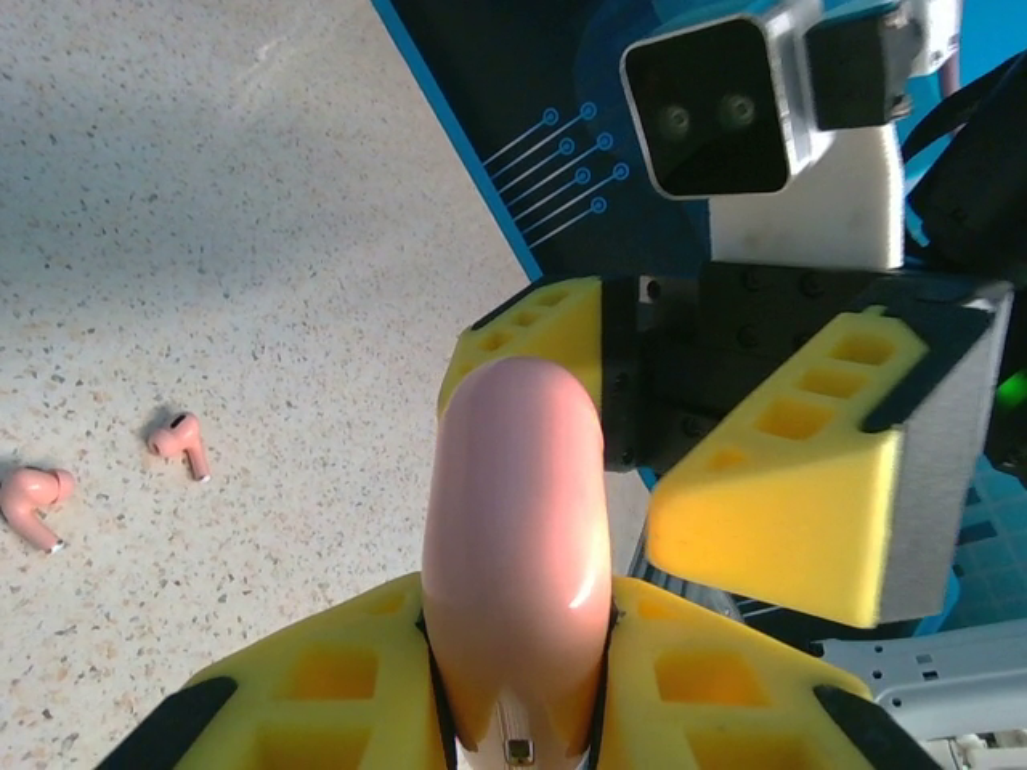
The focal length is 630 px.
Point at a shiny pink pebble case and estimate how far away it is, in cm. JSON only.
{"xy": [517, 530], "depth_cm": 6.2}
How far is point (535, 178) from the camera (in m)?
0.716
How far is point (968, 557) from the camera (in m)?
0.677
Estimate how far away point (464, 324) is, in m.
0.531
